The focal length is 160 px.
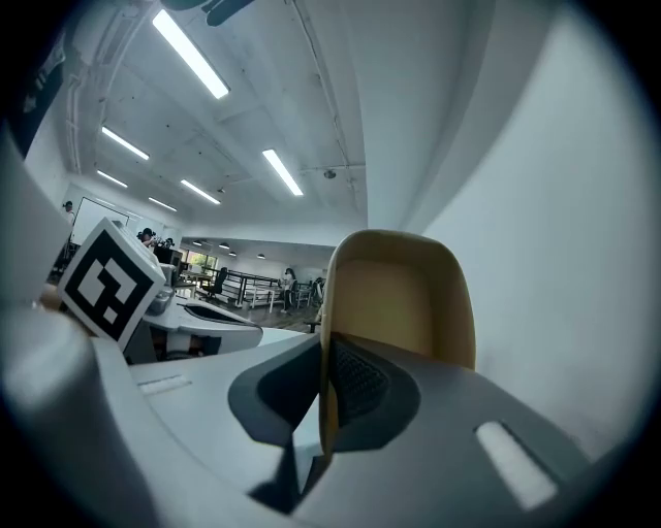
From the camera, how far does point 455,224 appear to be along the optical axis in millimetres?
202

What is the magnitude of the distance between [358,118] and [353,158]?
691mm

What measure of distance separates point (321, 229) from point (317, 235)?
0.640 feet

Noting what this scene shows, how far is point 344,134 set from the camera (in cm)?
173.8

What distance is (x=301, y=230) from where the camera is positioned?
4.143m

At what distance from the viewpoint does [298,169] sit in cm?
264.8

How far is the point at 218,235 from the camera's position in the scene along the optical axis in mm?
4710

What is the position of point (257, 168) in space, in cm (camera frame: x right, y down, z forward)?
(-155.7, -192.5, 281.7)

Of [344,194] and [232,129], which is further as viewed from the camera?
[344,194]

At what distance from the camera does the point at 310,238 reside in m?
4.047

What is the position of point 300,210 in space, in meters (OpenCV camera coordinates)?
(-0.891, -1.379, 4.199)

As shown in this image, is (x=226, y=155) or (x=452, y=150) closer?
(x=452, y=150)

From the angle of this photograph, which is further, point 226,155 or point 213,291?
point 213,291

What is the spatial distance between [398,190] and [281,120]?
89.40 inches

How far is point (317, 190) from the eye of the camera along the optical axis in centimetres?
327.2

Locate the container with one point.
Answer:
(404, 300)

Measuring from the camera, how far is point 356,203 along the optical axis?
349.0cm

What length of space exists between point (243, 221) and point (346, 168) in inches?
151.49
